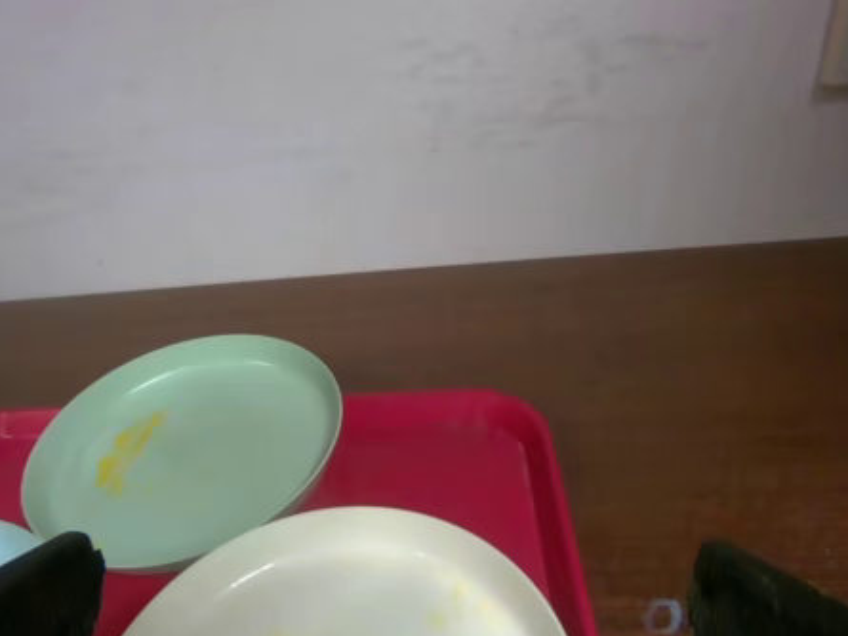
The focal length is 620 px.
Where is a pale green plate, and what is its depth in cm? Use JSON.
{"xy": [181, 454], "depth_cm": 39.0}
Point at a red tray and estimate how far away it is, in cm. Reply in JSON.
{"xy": [444, 456], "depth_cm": 37.1}
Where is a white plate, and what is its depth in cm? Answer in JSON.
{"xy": [355, 596], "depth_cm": 28.2}
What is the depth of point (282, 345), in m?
0.437
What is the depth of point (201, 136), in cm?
57.1
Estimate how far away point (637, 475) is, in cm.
34.1
